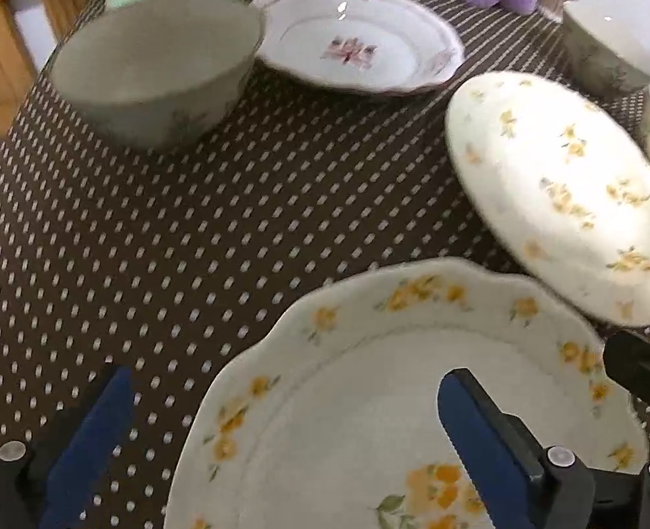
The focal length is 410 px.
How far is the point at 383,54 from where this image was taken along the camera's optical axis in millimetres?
294

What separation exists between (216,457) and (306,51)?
0.28 m

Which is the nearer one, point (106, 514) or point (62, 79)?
point (106, 514)

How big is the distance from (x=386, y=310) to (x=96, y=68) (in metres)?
0.21

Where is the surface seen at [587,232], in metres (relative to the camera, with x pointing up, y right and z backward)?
(0.020, 0.178, -0.230)

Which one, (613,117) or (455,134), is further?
(613,117)

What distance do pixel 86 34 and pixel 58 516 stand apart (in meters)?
0.25

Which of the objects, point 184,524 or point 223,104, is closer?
point 184,524

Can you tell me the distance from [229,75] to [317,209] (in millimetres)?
86

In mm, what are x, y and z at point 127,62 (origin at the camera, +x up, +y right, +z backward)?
(130, -124, -212)

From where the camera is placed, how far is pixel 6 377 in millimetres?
153

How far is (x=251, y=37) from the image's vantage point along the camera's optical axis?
195mm

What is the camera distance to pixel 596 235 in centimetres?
23.0

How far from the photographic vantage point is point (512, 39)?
0.36 metres

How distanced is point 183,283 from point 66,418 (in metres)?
0.12

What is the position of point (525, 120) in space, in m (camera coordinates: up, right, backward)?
(0.104, 0.151, -0.260)

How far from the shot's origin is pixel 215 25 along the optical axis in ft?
0.71

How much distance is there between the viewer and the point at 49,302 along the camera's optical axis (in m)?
0.18

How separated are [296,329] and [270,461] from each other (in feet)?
0.18

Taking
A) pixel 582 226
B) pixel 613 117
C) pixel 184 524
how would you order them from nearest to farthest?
1. pixel 184 524
2. pixel 582 226
3. pixel 613 117

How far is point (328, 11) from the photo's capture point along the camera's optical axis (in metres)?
0.31

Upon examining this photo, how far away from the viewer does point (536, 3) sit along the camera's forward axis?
1.291 feet

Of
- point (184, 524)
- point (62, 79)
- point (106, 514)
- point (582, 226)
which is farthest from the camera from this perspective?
point (582, 226)
